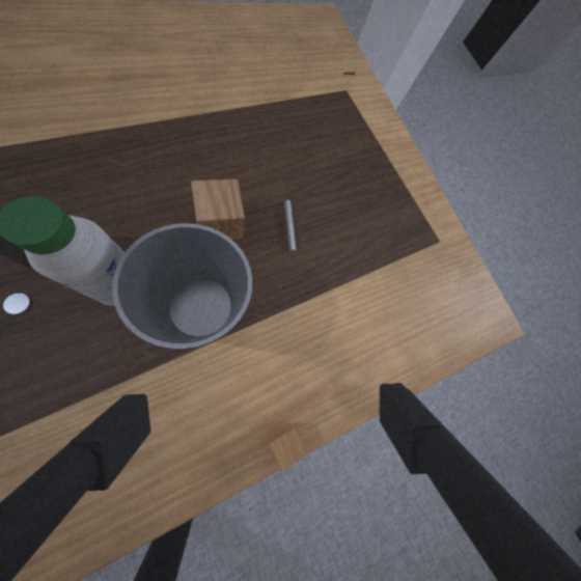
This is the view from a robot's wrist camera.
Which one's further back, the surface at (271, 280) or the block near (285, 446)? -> surface at (271, 280)
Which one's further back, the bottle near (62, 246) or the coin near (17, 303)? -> coin
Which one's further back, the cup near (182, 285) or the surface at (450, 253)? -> surface at (450, 253)
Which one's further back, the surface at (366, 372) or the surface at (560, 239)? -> surface at (560, 239)
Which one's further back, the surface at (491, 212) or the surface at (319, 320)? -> surface at (491, 212)
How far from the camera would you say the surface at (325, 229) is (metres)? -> 0.309
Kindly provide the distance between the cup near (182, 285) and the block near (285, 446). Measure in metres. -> 0.175
